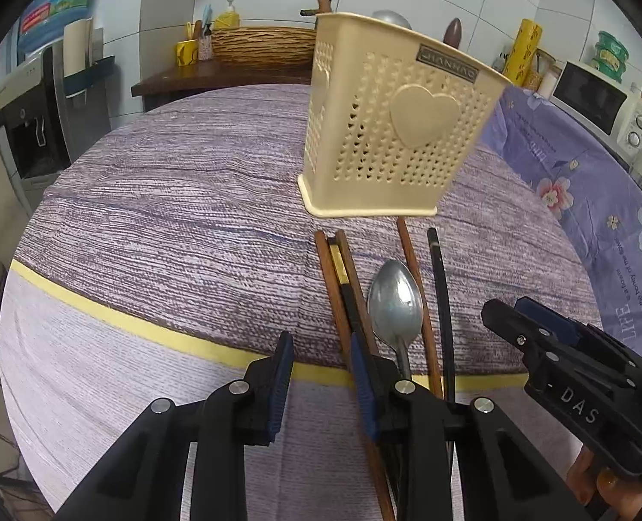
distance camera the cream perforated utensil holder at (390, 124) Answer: Approx. 15.6 cm.
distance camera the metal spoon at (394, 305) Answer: Approx. 14.8 cm.
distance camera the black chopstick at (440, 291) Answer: Approx. 18.0 cm.
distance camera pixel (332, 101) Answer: Approx. 14.0 cm.
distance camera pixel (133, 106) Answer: Approx. 60.3 cm.
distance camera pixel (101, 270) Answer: Approx. 14.4 cm.
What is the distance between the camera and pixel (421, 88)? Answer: Approx. 13.3 cm.
